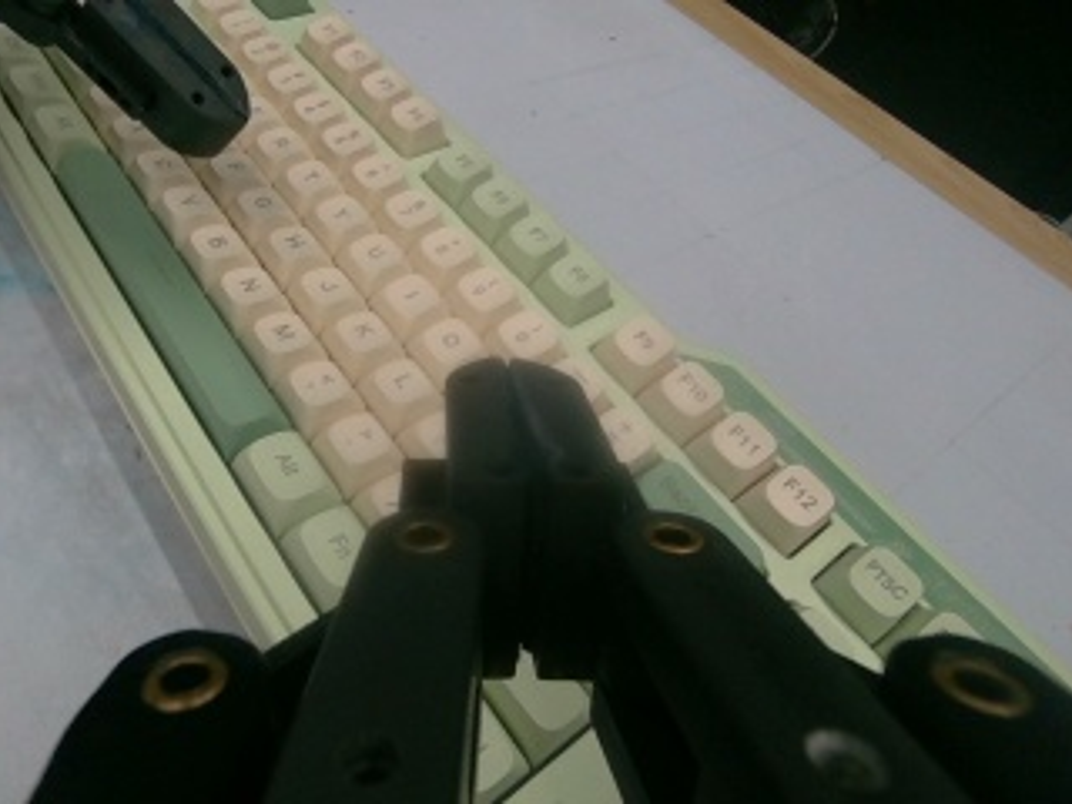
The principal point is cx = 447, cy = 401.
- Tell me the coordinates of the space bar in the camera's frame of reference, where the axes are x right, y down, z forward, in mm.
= (-56, -5, 180)
